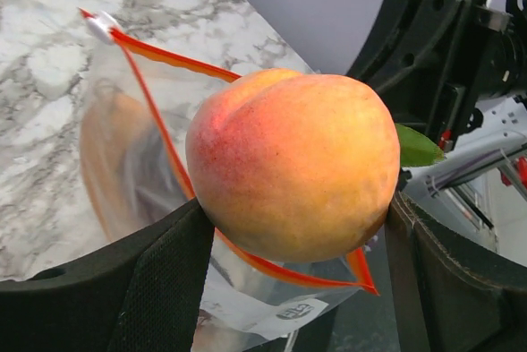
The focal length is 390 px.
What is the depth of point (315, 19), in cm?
75.8
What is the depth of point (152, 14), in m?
0.546
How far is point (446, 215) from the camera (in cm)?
89.7
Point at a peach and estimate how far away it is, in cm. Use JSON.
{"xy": [292, 142], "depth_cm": 10.9}
